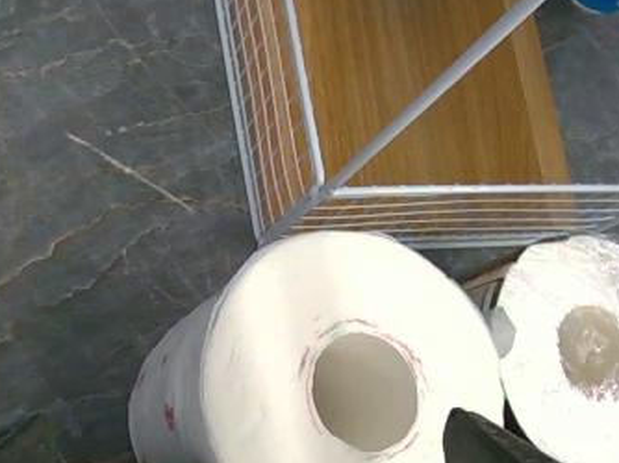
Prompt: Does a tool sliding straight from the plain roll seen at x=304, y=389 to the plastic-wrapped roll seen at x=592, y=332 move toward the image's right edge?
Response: yes

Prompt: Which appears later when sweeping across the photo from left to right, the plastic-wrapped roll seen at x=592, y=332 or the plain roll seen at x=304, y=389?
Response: the plastic-wrapped roll

